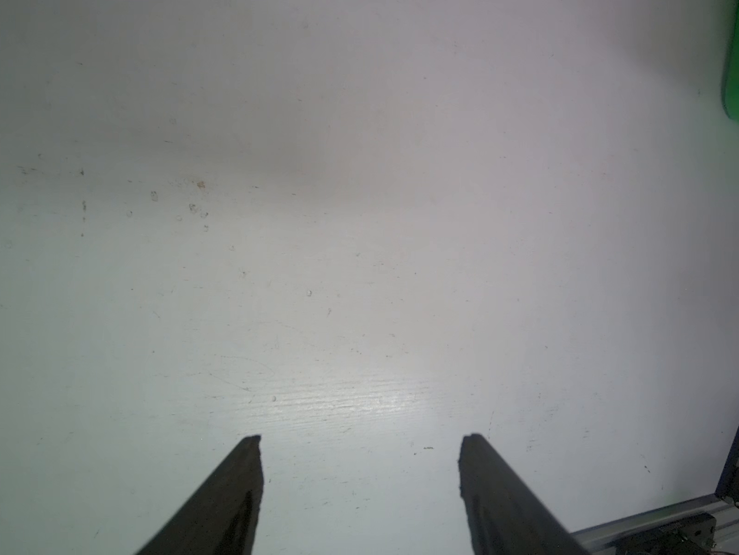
Question: Of point (185, 356) and point (385, 245), which one is farther from the camera?
Answer: Point (385, 245).

Question: I need the actual distance from point (185, 356) to point (221, 366), not the on-screen one. Roughly is fine.
Answer: 23mm.

Question: What depth would a depth sensor at the camera report for point (221, 366)? Roughly is fine.
Answer: 212mm.

Question: Need the farther of point (471, 71) and point (195, 241) from the camera.
Answer: Point (471, 71).

Question: I'd like the distance from the camera to point (10, 60). Roughly is fine.
Answer: 162mm.

Question: What's the camera's distance to point (35, 255)? Roughly is fine.
Answer: 173mm.

Question: Between point (471, 71) and point (35, 255), what's the distance? Roughly is fine.
Answer: 320mm.

